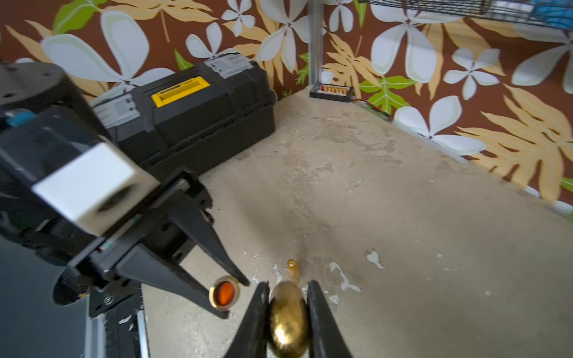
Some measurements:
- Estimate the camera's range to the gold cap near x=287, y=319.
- 7.1 centimeters
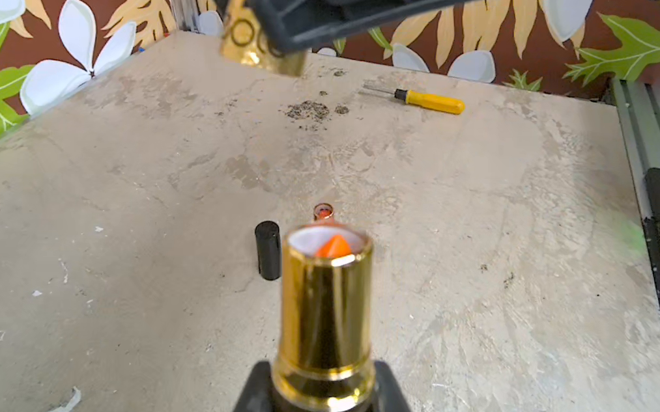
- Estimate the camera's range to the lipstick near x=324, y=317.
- 7.4 centimeters
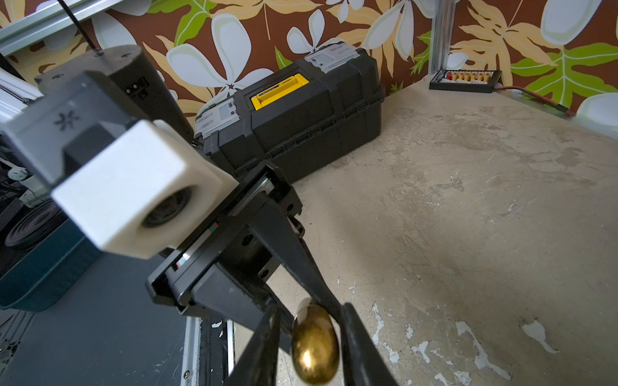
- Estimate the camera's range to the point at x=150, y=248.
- 7.5 centimeters
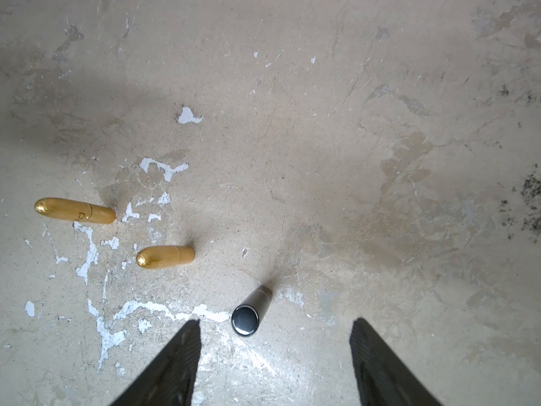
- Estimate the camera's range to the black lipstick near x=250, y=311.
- 15.8 centimeters
